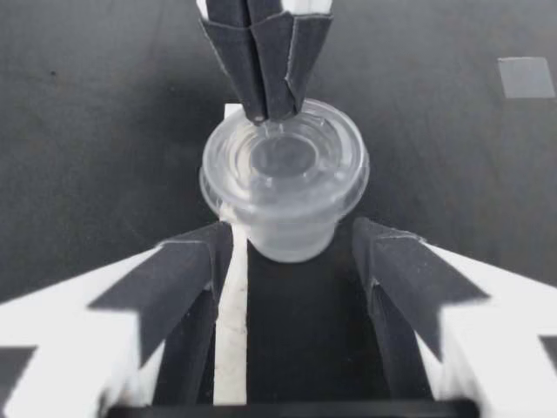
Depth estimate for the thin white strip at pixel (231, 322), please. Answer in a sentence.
From the lens, the thin white strip at pixel (231, 322) is about 0.165 m away.
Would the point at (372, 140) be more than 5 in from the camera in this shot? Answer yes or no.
yes
